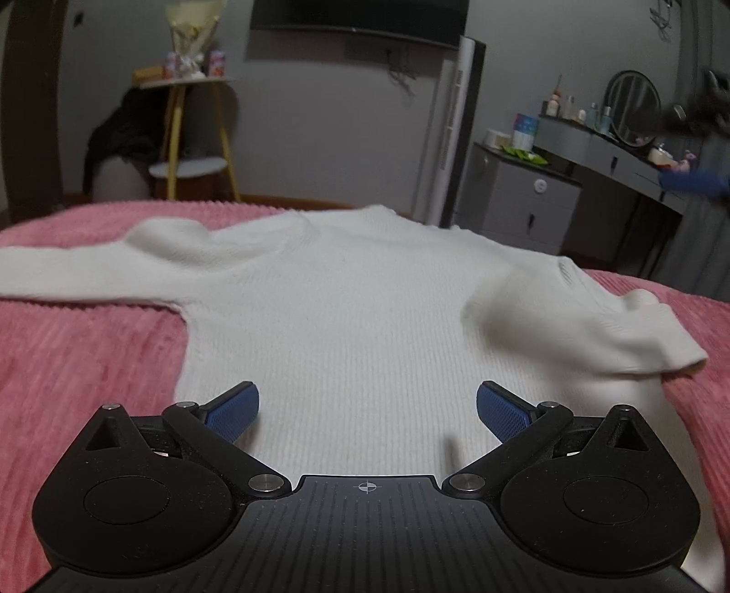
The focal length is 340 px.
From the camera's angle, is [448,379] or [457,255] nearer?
[448,379]

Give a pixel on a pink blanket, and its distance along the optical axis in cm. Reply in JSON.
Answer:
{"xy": [82, 347], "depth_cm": 18.0}

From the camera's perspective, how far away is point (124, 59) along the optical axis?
118.0 cm

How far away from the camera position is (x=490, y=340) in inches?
9.74

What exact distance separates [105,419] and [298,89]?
173.1 cm

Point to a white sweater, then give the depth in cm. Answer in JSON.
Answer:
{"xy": [347, 319], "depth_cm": 24.8}

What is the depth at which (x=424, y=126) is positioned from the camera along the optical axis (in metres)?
1.52

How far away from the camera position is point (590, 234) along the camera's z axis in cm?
171.2

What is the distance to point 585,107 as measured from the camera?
1.26m

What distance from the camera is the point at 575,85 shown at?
1.20 m

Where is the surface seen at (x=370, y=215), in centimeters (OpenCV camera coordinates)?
(0.8, -10.0, 39.2)

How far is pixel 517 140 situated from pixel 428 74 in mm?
528

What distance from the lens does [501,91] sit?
129.7 centimetres

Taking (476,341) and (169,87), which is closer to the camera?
(476,341)

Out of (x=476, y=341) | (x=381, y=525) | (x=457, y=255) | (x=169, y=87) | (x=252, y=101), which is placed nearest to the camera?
(x=381, y=525)

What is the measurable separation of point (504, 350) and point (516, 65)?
5.327ft

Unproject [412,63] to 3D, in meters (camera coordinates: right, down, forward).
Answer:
(0.233, -1.131, 1.329)

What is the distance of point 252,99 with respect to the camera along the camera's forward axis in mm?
1432

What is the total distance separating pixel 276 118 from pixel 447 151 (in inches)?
33.73
